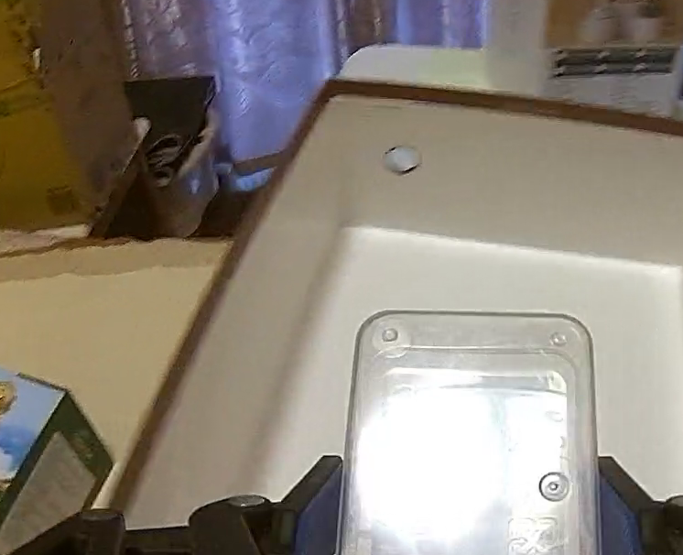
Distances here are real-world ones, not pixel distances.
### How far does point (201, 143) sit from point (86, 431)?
40.8 in

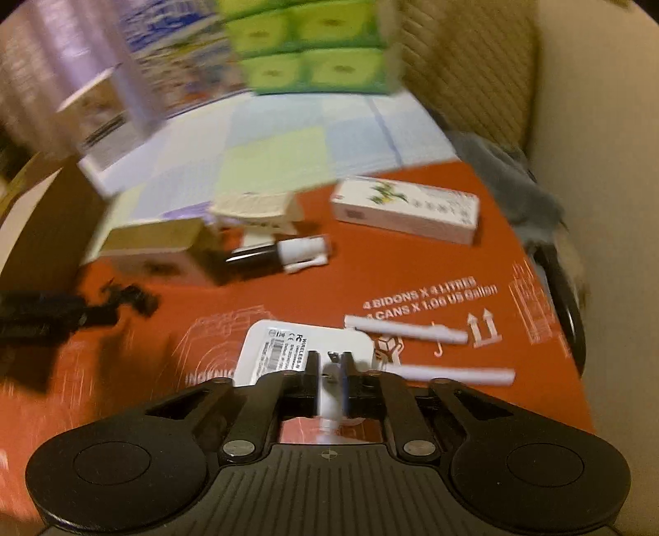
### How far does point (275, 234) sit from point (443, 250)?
5.9 in

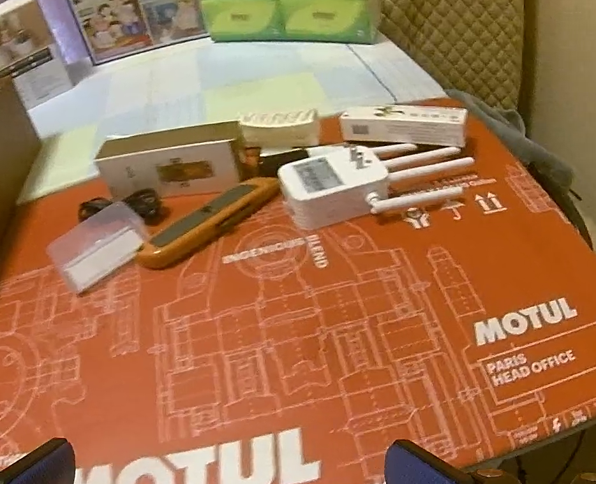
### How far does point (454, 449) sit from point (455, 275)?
5.5 in

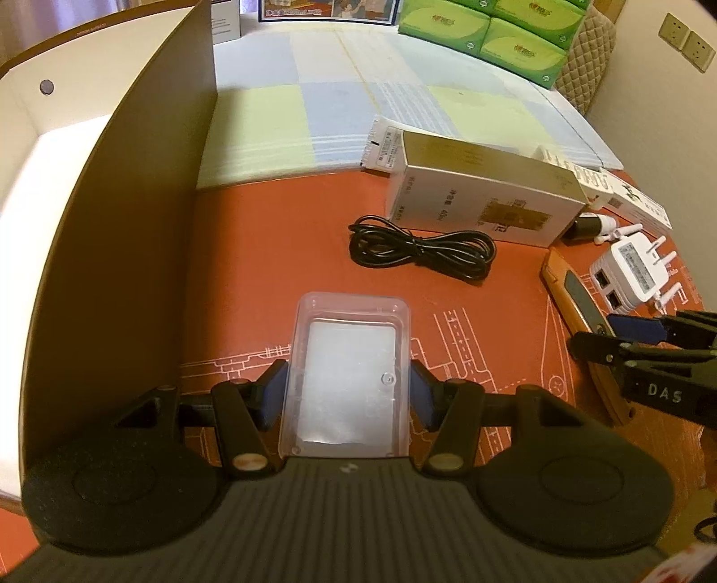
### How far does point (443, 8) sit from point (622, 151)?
27.8 in

